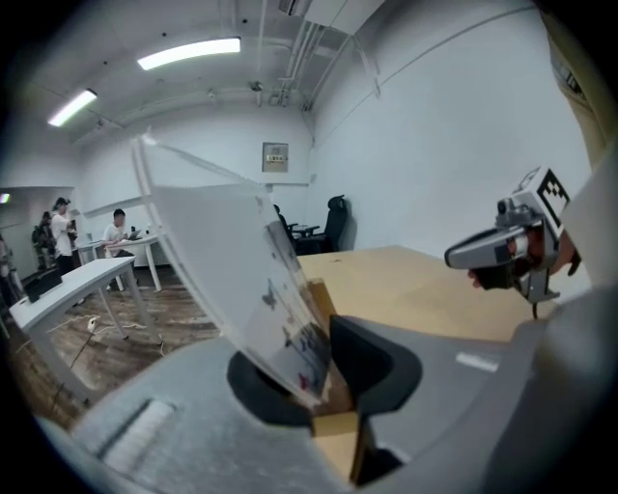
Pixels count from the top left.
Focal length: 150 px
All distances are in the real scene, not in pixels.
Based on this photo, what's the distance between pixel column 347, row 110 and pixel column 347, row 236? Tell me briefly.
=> About 1.48 meters, straight-line.
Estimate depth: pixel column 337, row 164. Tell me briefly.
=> Somewhere near 1.69 meters.
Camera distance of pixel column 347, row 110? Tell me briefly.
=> Maybe 1.30 meters.
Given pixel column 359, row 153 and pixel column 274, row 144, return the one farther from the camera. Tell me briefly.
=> Pixel column 274, row 144 is the farther one.
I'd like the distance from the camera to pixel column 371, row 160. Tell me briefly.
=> The camera is 1.13 meters from pixel column 371, row 160.
